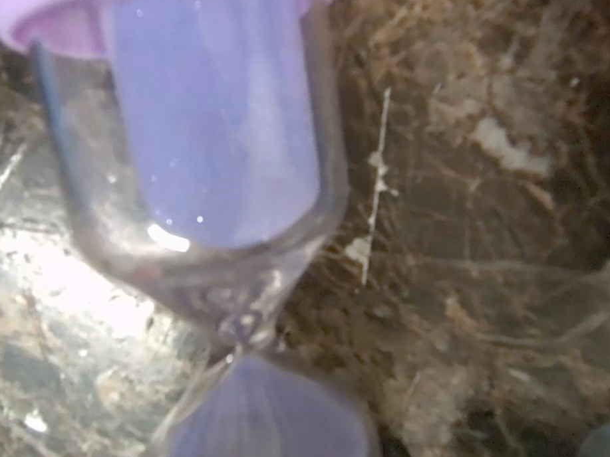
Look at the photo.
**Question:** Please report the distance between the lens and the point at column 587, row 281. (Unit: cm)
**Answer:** Approximately 9.1 cm

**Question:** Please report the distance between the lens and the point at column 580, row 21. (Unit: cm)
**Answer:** Approximately 7.8 cm

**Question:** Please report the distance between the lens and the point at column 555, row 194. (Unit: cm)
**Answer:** Approximately 8.6 cm

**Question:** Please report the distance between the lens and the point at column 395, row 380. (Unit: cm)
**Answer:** Approximately 9.5 cm

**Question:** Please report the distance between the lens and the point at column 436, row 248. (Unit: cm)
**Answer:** Approximately 8.8 cm

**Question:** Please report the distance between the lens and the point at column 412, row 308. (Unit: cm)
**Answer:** Approximately 9.1 cm

